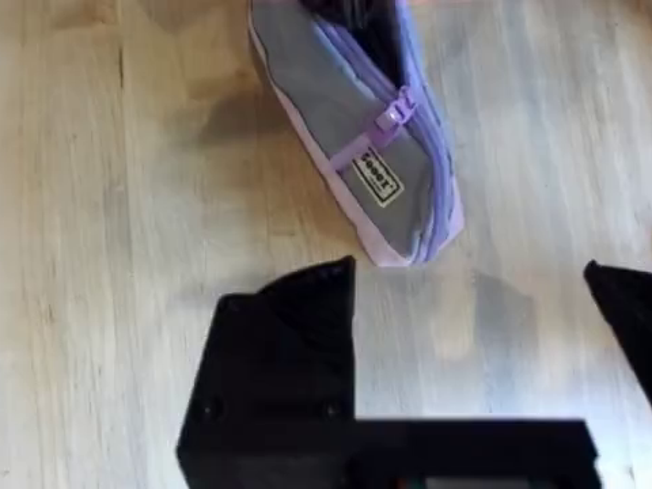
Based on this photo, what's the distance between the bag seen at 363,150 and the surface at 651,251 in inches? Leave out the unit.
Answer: 9.0
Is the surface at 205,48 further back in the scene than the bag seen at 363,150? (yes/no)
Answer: yes
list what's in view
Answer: pouch, wooden tabletop, black gripper
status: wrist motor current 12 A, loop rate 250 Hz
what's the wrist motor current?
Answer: 12 A
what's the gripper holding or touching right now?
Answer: nothing
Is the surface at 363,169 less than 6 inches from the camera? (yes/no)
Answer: no
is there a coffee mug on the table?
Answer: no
